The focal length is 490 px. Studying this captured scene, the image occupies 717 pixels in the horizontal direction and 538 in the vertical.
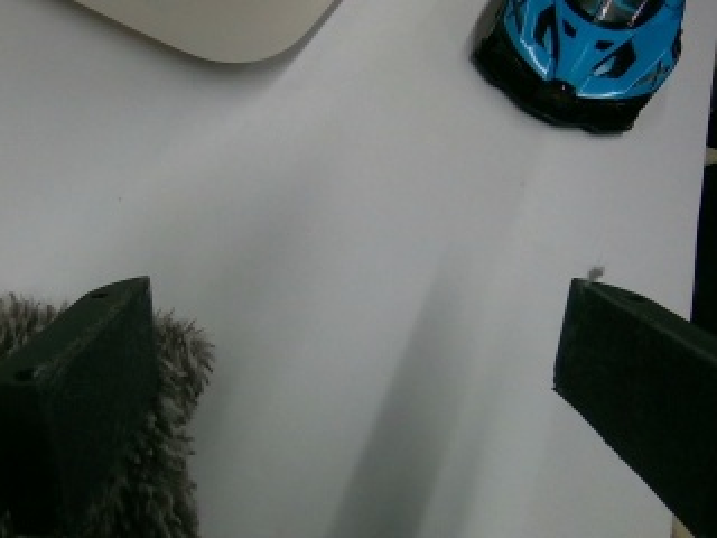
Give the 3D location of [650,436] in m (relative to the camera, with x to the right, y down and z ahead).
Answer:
(0.045, 0.026, 0.079)

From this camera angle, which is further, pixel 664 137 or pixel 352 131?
pixel 664 137

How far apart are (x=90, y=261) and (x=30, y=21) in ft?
0.327

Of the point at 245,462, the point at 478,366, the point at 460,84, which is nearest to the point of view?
the point at 245,462

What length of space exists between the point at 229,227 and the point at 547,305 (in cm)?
10.3

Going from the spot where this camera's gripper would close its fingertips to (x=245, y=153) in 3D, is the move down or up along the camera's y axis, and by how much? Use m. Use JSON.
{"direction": "up", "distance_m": 0.046}

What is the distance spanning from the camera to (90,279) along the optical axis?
0.430ft

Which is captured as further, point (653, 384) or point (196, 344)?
point (196, 344)

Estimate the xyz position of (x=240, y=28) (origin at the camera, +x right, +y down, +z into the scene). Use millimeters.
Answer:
(-45, -92, 181)

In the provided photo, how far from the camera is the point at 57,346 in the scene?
6.3cm

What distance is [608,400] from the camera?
0.087m

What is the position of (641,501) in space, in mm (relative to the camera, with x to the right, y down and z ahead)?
(78, 65, 142)

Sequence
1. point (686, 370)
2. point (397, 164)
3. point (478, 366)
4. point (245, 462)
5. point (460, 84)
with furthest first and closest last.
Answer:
point (460, 84) > point (397, 164) > point (478, 366) > point (245, 462) > point (686, 370)

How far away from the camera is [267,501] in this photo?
0.120 meters

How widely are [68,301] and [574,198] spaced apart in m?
0.169

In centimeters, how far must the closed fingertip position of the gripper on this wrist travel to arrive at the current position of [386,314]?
3.5

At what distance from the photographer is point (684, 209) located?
0.628 ft

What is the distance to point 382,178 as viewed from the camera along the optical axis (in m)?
0.166

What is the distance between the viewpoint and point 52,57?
0.158 meters

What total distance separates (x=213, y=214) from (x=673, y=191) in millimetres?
170

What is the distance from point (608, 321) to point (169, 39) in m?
0.166

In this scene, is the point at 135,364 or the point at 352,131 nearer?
the point at 135,364

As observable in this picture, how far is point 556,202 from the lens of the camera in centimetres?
17.9

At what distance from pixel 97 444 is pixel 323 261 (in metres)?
0.090

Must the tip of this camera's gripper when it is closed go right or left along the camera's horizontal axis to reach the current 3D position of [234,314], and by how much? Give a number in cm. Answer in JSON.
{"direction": "left", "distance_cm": 3.5}

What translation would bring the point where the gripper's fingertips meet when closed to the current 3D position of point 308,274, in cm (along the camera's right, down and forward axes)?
(-1.4, -0.6, 3.2)

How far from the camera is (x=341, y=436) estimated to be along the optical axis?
0.130 metres
